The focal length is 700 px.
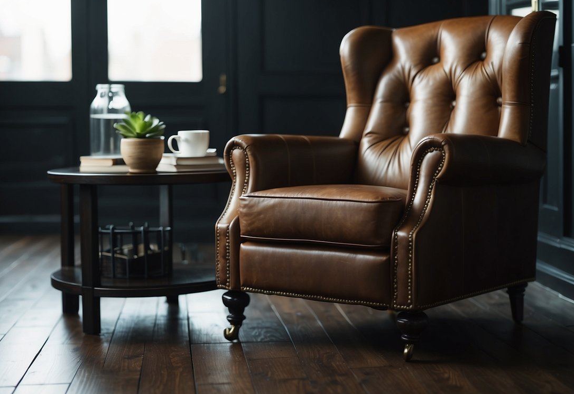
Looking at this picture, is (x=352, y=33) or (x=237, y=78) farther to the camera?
(x=237, y=78)

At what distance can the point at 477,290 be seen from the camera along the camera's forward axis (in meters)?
1.97

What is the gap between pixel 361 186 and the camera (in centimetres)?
210

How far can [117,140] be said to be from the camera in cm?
250

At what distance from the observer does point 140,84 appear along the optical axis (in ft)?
14.3

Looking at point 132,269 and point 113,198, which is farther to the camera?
point 113,198

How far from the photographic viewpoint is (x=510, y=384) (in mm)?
1669

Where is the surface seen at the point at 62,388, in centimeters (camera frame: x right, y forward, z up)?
(-53, 166, -45)

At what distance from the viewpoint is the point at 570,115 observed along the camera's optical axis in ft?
8.67

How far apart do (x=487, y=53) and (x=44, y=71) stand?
9.91 ft

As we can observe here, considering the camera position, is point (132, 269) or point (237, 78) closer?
point (132, 269)

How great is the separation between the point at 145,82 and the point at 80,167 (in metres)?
2.16

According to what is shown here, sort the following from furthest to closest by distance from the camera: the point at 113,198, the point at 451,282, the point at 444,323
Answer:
1. the point at 113,198
2. the point at 444,323
3. the point at 451,282

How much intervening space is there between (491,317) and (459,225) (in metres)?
0.58

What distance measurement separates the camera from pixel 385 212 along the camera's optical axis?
5.94ft

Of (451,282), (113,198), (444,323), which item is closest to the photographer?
(451,282)

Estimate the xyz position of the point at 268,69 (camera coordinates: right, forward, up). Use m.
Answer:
(-0.12, 4.42, 0.81)

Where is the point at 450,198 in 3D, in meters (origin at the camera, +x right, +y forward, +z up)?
(0.44, 1.87, 0.00)

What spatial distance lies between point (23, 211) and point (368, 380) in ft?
10.7

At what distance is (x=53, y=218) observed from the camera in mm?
4358

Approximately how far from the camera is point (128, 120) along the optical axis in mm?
2189

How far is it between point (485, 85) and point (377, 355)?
0.94m

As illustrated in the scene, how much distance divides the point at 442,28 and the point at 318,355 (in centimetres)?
123
